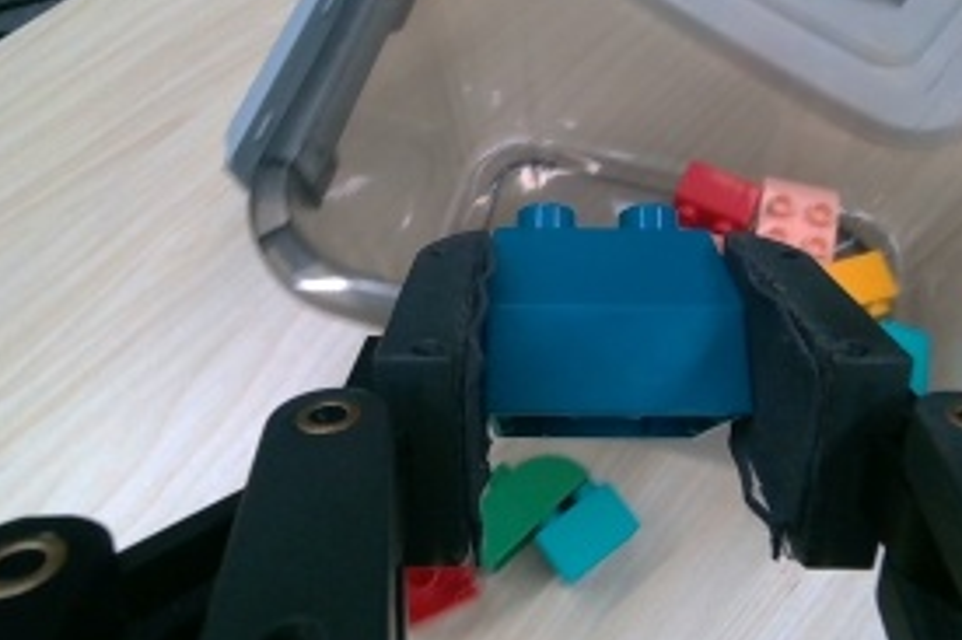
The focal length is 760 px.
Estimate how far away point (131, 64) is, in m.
0.388
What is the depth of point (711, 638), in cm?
26.9
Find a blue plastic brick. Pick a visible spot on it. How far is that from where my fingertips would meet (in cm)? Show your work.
Where the fingertips would meet: at (606, 309), depth ≈ 11.4 cm
Blue plastic brick: at (596, 526), depth ≈ 25.6 cm
Forward = object depth − fingertip depth = 25.6 − 11.4 = 14.2 cm
Right of the fingertips ≈ 0.9 cm
Down from the fingertips ≈ 8.3 cm
Total distance = √(forward² + right² + down²) = √(14.2² + 0.9² + 8.3²) = 16.5 cm
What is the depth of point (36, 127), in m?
0.371
